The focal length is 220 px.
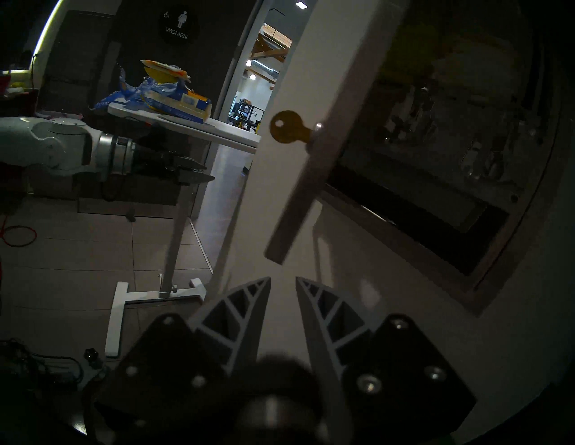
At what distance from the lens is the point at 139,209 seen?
1.789m

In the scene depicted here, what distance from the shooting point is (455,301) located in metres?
0.247

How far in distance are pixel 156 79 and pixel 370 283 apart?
730 millimetres

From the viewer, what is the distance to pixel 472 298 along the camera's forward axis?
0.732ft

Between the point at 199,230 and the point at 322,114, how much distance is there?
1.834 meters

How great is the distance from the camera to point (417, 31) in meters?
0.262

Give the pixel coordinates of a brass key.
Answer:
[288,132]

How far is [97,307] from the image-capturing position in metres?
0.950

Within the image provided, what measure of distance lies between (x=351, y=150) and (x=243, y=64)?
5.942ft

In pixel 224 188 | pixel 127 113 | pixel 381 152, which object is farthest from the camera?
pixel 224 188

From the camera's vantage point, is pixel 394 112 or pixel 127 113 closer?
pixel 394 112

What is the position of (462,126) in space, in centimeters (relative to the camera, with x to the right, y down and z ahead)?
(21.2, -11.1, 22.3)

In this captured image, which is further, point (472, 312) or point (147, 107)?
point (147, 107)

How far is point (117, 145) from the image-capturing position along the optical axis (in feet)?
1.197

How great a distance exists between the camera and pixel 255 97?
442.5 centimetres

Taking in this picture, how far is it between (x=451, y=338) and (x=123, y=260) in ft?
5.399

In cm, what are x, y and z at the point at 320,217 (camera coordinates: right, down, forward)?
(7.4, -0.7, 43.5)

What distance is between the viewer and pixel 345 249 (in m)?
0.383
